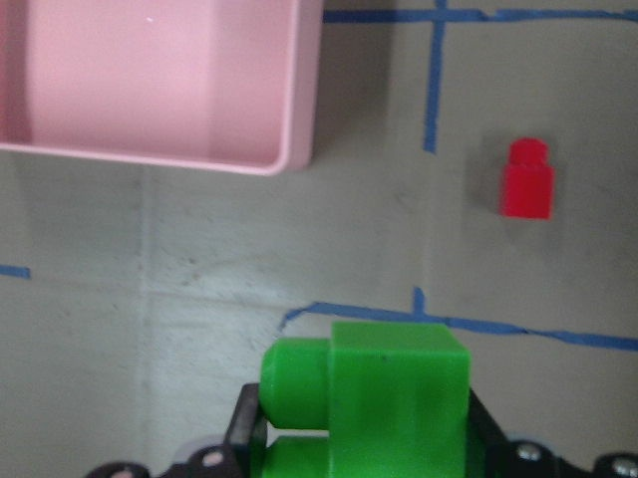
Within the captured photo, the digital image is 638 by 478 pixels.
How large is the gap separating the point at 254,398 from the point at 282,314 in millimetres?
267

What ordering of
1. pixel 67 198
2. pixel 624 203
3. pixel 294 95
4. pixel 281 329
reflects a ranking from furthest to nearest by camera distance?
1. pixel 67 198
2. pixel 281 329
3. pixel 624 203
4. pixel 294 95

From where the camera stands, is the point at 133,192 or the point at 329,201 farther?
the point at 133,192

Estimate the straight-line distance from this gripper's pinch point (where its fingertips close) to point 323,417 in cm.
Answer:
2.6

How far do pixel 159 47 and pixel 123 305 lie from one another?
0.777 feet

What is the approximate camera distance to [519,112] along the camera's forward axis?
357 millimetres

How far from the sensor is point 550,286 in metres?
0.362

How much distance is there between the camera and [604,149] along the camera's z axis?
0.347m

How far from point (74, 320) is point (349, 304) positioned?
27.0 cm

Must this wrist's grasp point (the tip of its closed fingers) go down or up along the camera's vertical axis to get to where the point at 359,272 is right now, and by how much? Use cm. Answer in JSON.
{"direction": "up", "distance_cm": 3.0}

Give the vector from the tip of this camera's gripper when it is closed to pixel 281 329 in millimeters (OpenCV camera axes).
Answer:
(-46, 22, 248)

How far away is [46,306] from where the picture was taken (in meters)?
0.454

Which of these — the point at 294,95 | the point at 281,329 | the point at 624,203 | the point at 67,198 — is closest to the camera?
the point at 294,95

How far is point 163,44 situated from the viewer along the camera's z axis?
1.321 ft

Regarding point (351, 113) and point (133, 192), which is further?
point (133, 192)

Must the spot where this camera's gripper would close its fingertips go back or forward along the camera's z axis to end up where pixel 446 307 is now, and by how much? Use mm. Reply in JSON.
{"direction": "forward", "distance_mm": 219}

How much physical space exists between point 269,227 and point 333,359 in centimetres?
27.8

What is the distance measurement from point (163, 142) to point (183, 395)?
23.3cm

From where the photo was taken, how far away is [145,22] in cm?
40.4

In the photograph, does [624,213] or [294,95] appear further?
[624,213]

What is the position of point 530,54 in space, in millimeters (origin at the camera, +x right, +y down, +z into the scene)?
(159, -140, 351)

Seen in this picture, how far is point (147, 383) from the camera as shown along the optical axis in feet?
1.441

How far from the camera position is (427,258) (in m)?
0.379

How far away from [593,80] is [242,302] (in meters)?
0.332

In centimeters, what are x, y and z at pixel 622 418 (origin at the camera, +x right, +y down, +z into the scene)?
(23.5, 14.1, 35.9)

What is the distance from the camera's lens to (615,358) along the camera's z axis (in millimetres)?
357

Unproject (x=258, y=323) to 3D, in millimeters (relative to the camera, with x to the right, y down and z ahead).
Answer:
(-55, 75, 412)
